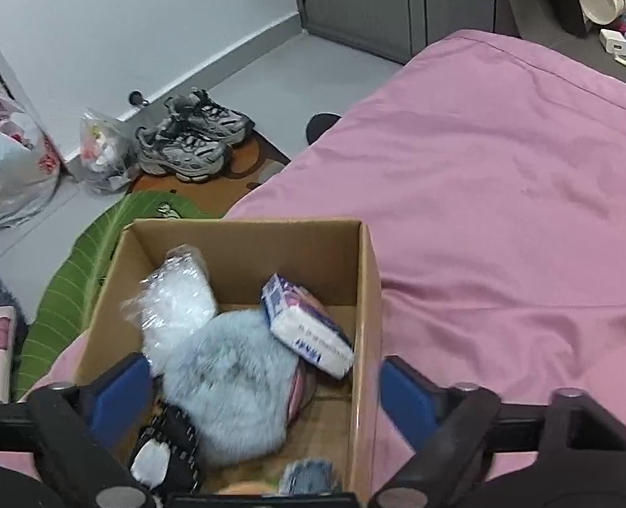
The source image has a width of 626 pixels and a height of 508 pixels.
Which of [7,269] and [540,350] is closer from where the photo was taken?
[540,350]

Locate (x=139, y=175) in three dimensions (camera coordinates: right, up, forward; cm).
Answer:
(-45.8, 21.1, 120.3)

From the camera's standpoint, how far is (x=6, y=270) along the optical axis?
109.9 cm

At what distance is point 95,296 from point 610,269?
986mm

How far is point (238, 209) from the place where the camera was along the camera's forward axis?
1.435 ft

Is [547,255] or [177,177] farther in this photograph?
[177,177]

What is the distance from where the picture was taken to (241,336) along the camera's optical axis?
10.61 inches

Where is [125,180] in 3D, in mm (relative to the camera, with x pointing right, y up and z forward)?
(-485, 194, 1174)

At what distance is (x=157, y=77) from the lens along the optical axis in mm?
1299

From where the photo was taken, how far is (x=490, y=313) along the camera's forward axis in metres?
0.325

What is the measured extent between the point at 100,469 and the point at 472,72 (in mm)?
524

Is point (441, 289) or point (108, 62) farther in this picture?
point (108, 62)

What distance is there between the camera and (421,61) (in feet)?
1.707

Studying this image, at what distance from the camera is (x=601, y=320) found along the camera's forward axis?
0.976ft

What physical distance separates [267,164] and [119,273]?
3.016 feet

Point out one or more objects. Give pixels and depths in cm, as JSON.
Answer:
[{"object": "black-and-white knitted toy", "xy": [166, 450], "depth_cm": 24.6}, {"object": "fluffy pale blue plush", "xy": [231, 389], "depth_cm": 26.5}, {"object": "pink bed sheet", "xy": [571, 209], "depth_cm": 36.6}, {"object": "cardboard box", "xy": [369, 312], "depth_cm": 25.9}, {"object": "green leaf-shaped rug", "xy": [76, 286], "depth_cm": 101.4}, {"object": "blue-and-white tissue pack", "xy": [308, 328], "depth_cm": 26.2}]

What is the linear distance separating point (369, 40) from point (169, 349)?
1395 millimetres

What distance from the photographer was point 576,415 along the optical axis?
82mm
